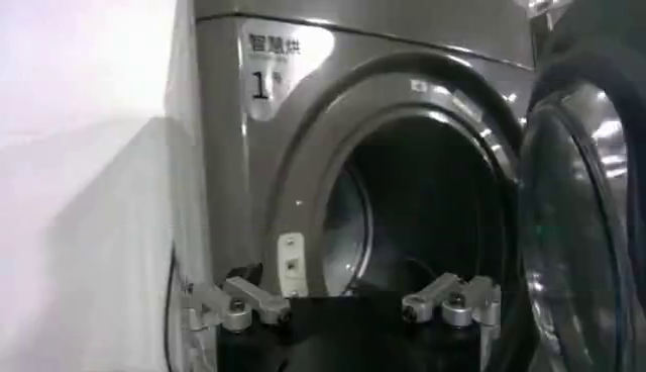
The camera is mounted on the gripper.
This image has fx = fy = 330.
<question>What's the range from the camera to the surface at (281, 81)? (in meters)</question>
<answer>0.411 m.</answer>
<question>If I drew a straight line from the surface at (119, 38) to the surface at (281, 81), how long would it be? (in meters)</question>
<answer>0.892 m.</answer>
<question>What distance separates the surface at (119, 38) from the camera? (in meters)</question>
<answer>1.011 m.</answer>
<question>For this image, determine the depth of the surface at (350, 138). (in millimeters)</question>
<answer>465 mm.</answer>
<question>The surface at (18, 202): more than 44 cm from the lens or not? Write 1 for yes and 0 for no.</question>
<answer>1</answer>
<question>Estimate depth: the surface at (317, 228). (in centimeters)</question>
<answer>43.3 cm.</answer>
